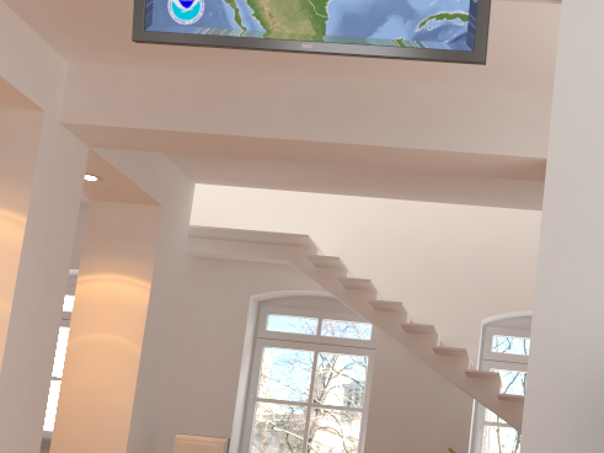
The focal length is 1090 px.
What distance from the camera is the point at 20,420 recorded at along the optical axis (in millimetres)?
6980

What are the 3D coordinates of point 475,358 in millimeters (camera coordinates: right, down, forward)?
(1649, 1257, 10245)

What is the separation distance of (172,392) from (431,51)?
23.7 feet

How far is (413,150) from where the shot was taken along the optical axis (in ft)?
22.2

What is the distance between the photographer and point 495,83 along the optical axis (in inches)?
259

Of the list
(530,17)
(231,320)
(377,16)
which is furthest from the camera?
(231,320)

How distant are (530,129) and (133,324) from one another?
12.8 ft

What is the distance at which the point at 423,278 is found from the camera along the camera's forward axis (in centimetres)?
1054

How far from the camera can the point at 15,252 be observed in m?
6.87

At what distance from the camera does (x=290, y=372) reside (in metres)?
12.7

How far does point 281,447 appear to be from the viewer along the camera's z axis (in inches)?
493

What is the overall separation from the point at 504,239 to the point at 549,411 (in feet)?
22.2

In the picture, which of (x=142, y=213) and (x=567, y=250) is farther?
(x=142, y=213)

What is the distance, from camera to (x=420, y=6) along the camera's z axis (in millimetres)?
4176

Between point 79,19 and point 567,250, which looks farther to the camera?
point 79,19

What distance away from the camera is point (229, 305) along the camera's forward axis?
1087 centimetres

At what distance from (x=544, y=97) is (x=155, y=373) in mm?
4280

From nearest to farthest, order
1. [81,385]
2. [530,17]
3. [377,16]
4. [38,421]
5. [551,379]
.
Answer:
[551,379] → [377,16] → [530,17] → [38,421] → [81,385]

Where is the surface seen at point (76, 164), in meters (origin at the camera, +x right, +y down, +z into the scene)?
(-1.50, -0.41, 7.55)

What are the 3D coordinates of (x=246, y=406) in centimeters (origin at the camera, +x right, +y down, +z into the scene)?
(-55, 181, 1095)

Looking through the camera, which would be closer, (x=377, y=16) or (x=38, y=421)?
(x=377, y=16)

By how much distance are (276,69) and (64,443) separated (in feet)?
12.3

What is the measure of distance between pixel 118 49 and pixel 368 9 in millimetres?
3086
